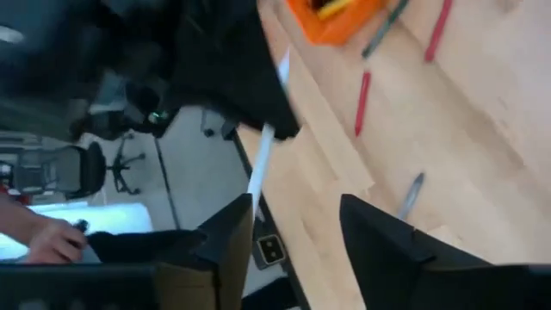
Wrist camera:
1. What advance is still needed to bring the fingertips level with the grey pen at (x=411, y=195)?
I'd say 20.4 cm.
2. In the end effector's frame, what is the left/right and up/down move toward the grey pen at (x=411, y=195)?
It's 15.8 cm right and 10.5 cm down.
